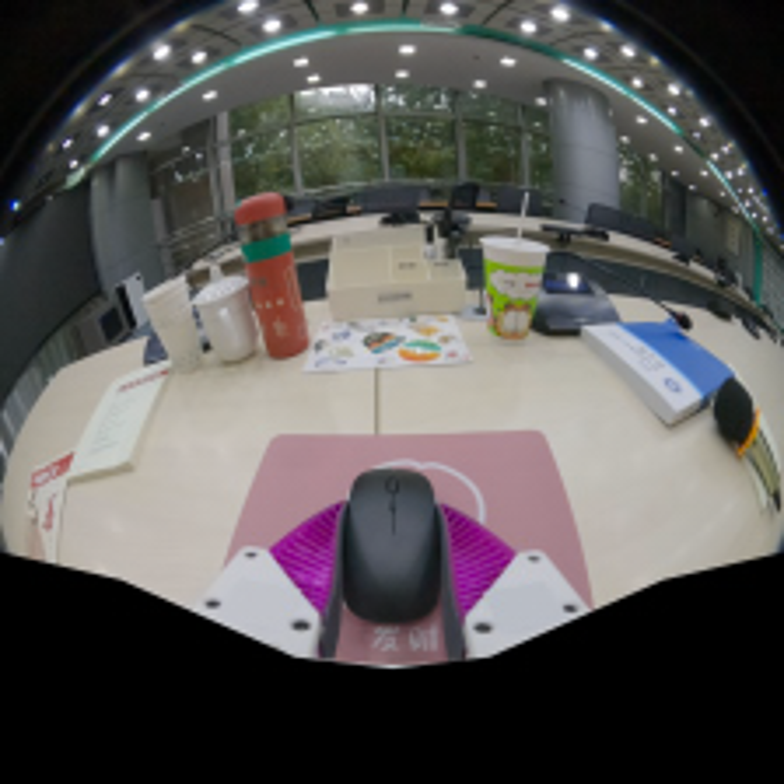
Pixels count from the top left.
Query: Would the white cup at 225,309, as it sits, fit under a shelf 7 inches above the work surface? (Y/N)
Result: Y.
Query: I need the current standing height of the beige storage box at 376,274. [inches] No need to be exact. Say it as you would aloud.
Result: Four inches.
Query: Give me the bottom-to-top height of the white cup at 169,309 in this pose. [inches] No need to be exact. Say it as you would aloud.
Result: Five inches.
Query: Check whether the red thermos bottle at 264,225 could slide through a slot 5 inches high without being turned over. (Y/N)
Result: N.
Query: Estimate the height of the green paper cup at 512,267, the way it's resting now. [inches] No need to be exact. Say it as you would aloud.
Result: Five inches.
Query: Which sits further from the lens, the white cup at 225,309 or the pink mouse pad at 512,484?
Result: The white cup.
